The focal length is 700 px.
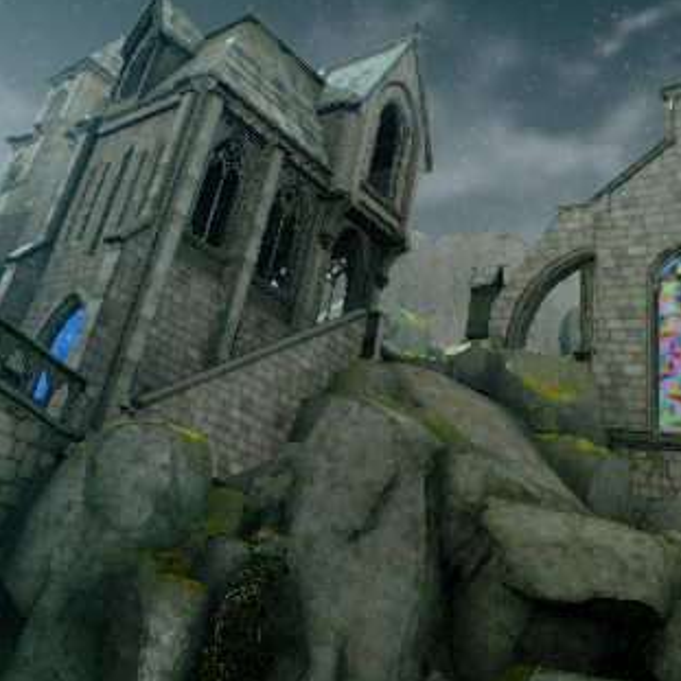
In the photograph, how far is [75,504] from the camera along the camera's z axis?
13.3m

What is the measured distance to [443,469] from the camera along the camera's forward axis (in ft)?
45.6

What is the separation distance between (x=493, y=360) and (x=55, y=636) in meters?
17.6

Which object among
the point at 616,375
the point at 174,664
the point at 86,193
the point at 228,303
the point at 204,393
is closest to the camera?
the point at 174,664

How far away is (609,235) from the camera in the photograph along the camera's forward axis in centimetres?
2982

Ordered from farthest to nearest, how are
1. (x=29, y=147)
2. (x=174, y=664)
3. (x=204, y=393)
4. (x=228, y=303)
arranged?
(x=29, y=147)
(x=228, y=303)
(x=204, y=393)
(x=174, y=664)

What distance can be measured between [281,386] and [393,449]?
7894 millimetres

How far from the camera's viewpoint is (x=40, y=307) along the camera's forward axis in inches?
923

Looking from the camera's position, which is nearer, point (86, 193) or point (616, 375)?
point (86, 193)

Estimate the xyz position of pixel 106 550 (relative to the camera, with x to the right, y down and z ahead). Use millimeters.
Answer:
(-4289, 3683, 13005)

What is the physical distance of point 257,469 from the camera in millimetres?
15673

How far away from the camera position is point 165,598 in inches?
484

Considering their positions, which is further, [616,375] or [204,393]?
[616,375]

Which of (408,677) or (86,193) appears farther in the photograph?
(86,193)

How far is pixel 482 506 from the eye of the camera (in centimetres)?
1298

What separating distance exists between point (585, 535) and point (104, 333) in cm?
1249

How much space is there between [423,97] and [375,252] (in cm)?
752

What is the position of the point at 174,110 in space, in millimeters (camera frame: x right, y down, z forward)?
(-5836, -8060, 23087)

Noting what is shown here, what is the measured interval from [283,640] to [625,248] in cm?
2178

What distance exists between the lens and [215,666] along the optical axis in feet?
40.5

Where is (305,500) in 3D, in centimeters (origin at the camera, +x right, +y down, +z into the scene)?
(-79, 282, 1392)

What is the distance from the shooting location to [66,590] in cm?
1276

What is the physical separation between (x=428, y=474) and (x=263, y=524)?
3.25m
